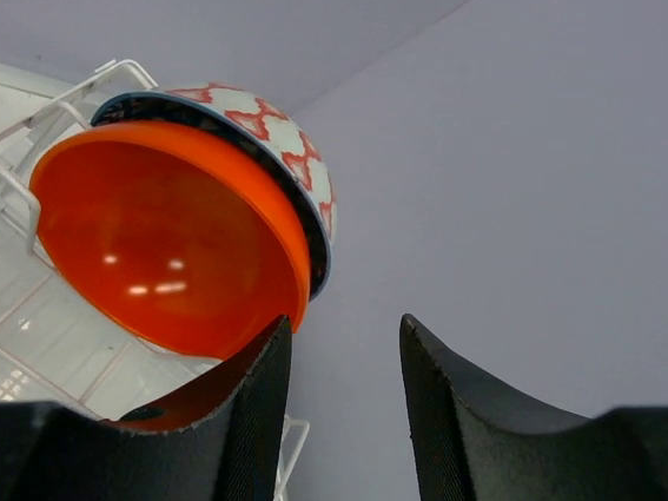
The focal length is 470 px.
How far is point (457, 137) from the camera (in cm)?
47.1
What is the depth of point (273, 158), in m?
0.163
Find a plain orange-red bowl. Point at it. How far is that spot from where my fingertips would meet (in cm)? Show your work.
Where the fingertips would meet: pixel (345, 311), depth ≈ 14.9 cm
Plain orange-red bowl: pixel (166, 225), depth ≈ 20.5 cm
Forward = object depth - fingertip depth = 20.5 - 14.9 = 5.6 cm
Right of the fingertips ≈ -8.0 cm
Down from the fingertips ≈ -3.1 cm
Straight-line distance = √(forward² + right² + down²) = √(5.6² + (-8.0)² + (-3.1)²) = 10.2 cm
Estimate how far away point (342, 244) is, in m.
0.560
